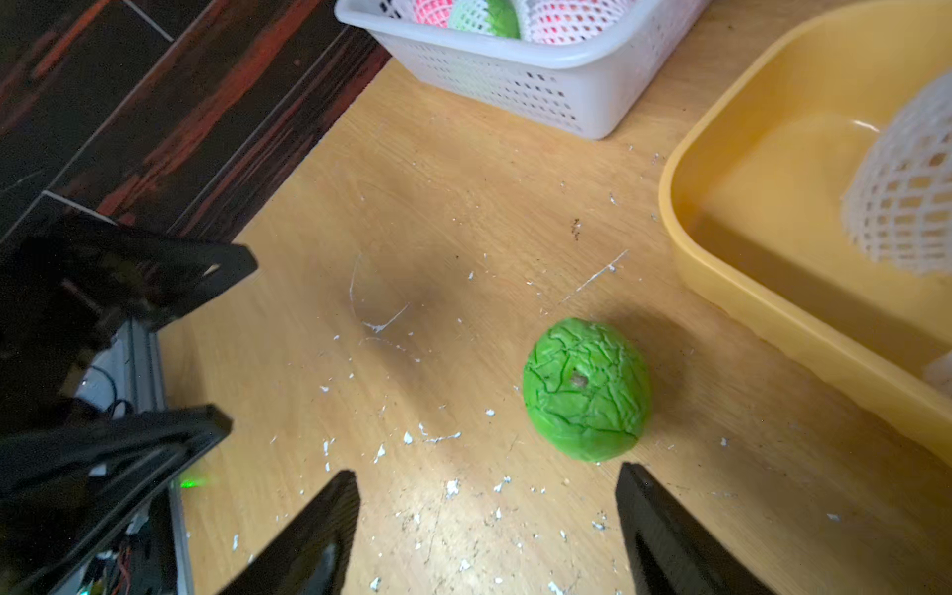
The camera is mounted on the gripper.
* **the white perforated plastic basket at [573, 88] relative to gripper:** right by 5.9 centimeters; up by 10.4 centimeters; forward by 19.4 centimeters
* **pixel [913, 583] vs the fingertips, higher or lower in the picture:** lower
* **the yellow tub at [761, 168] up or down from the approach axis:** up
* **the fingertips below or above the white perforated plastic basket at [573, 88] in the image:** below
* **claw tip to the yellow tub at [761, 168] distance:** 25.3 centimeters
